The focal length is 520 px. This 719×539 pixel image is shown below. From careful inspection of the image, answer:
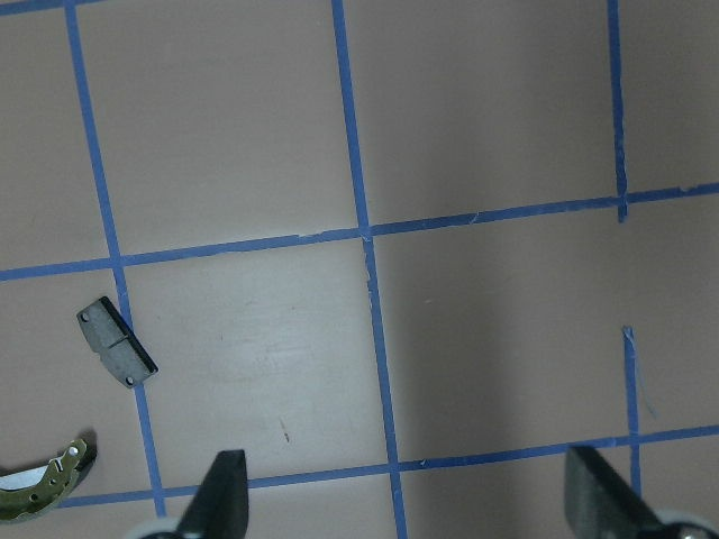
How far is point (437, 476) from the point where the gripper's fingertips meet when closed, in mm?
400

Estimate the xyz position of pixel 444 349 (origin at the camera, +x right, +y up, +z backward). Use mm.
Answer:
(80, -76, -509)

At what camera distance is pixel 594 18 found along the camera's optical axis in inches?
18.41

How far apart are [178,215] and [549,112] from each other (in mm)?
359

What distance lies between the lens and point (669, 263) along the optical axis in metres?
0.497

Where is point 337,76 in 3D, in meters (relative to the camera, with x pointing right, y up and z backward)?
(-0.023, 0.178, -0.475)

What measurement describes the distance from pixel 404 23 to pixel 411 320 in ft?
0.899

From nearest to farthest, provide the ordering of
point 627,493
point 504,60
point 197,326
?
point 627,493, point 504,60, point 197,326

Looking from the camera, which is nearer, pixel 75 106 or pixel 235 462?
pixel 235 462

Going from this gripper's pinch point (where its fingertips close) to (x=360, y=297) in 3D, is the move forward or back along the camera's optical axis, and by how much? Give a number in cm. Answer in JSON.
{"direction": "forward", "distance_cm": 34.2}

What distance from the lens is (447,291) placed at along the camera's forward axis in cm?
50.1

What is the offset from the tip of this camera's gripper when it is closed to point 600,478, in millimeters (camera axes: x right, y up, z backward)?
(45, 8, 36)

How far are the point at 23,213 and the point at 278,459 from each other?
342 mm

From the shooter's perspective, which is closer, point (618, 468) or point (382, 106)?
point (382, 106)

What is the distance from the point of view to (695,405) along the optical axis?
51.6cm

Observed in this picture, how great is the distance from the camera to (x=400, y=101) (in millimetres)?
478

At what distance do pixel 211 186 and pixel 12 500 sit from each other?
1.195 feet

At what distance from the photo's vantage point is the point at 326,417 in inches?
20.41

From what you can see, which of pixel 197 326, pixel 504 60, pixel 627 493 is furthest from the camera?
pixel 197 326

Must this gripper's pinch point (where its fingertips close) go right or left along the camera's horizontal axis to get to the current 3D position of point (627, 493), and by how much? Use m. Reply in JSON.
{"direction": "right", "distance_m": 0.048}

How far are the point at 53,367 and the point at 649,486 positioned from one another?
1.997 feet

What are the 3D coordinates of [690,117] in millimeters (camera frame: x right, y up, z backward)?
(302, 142, -479)

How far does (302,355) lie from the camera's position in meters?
0.510

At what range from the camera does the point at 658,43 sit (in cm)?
47.0

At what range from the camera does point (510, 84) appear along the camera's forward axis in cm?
47.5

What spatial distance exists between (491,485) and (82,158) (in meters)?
0.509
